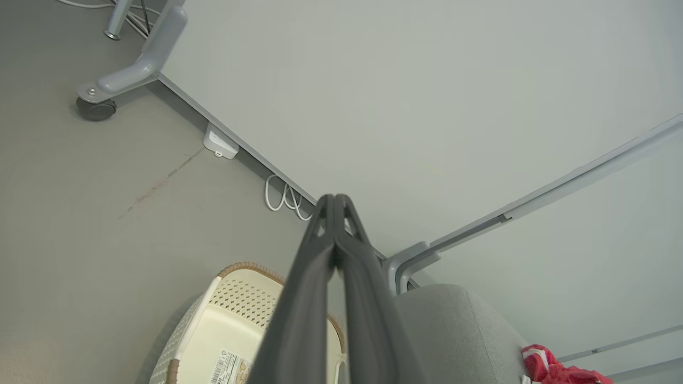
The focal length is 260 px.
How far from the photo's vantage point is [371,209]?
840mm

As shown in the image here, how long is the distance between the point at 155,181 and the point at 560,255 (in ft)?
4.099

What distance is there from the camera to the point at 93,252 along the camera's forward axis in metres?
0.414

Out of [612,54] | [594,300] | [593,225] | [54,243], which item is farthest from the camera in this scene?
[594,300]

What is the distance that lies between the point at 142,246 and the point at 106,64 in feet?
1.613

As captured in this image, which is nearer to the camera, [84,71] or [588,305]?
[84,71]

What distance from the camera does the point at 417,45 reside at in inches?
22.06

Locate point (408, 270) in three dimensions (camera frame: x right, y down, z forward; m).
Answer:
(0.263, 0.332, 0.990)

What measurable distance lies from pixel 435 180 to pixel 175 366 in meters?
0.696

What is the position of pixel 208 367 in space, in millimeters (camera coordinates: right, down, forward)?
(-225, 318, 435)

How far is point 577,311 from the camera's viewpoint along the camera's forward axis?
3.499 feet

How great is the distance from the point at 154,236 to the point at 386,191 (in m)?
0.588

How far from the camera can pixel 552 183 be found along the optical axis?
731mm

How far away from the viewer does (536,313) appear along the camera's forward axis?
43.25 inches

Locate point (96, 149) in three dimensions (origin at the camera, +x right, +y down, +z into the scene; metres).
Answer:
(-0.485, -0.067, 0.502)

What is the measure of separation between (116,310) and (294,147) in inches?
19.86

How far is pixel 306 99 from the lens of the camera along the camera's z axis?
2.127 feet

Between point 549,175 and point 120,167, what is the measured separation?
1.060m

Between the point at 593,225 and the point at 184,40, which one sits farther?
the point at 593,225

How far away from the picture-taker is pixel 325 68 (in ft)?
1.979

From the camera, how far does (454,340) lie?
0.555 m

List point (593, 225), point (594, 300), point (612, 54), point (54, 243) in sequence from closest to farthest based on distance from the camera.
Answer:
point (54, 243) < point (612, 54) < point (593, 225) < point (594, 300)

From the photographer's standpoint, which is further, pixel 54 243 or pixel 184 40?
pixel 184 40
